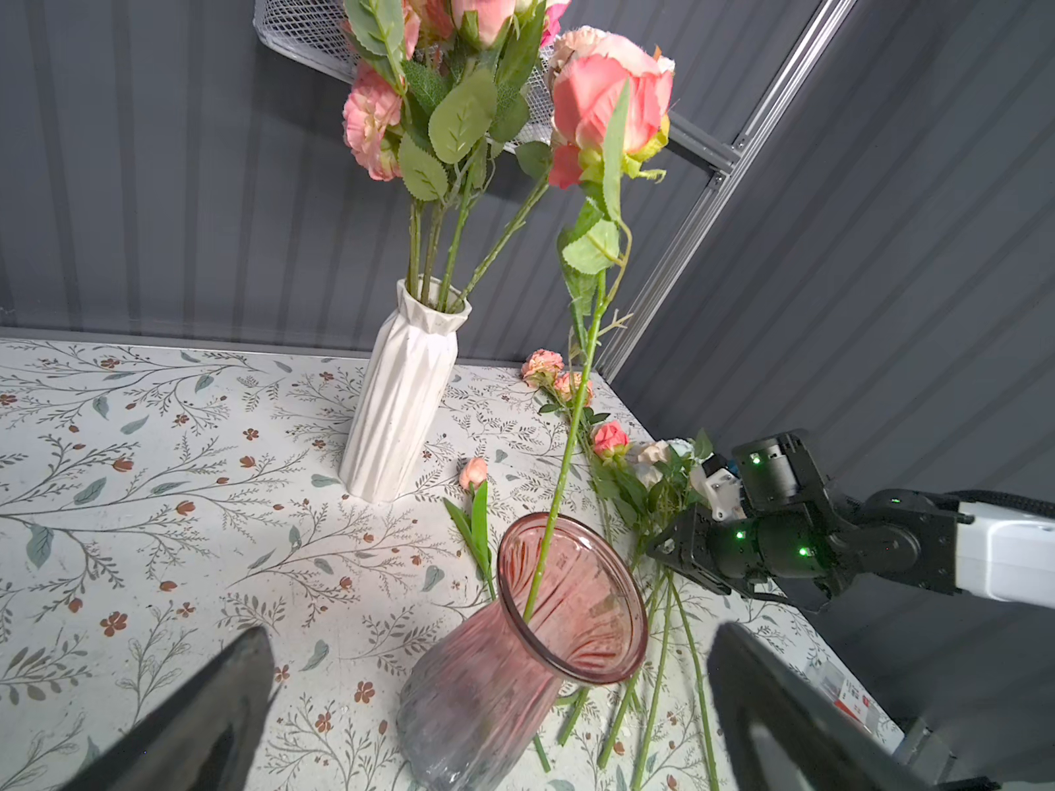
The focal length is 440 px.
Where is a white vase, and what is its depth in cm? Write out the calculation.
Location: (402, 397)
Edge pixels: (362, 382), (436, 408)
Size in the image = √((436 - 362)² + (408 - 382)²) = 78 px
Real size ≈ 7.7 cm
Depth = focal length · real size / size in the image = 440 · 7.7 / 78 = 43.4 cm
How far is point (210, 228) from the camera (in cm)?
53.7
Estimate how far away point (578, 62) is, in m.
0.243
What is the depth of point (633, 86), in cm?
24.6
